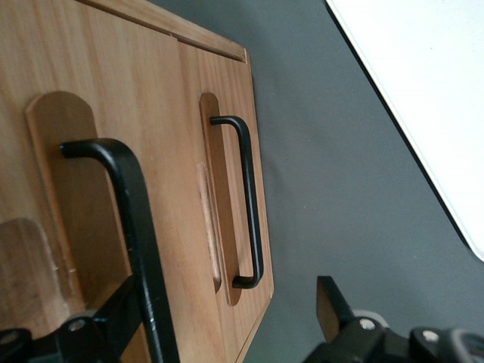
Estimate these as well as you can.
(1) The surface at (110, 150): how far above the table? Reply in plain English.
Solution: Measured up from the table, the surface at (110, 150) is at 280 millimetres.
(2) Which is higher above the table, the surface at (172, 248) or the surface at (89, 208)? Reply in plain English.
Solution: The one that's higher is the surface at (89, 208).
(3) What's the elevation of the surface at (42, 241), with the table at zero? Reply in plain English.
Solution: The surface at (42, 241) is 299 millimetres above the table.
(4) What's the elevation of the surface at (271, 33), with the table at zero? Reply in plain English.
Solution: Relative to the table, the height of the surface at (271, 33) is 0 millimetres.
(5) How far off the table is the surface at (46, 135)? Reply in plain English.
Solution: Relative to the table, the height of the surface at (46, 135) is 289 millimetres.
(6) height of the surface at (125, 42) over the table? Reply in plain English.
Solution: The surface at (125, 42) is 225 millimetres above the table.
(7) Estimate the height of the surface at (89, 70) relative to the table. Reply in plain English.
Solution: Measured up from the table, the surface at (89, 70) is at 256 millimetres.
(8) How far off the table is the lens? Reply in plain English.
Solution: The camera is 368 millimetres above the table.
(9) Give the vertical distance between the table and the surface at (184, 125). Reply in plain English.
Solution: Relative to the table, the height of the surface at (184, 125) is 176 millimetres.
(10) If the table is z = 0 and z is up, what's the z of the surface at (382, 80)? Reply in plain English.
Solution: Measured up from the table, the surface at (382, 80) is at 0 millimetres.
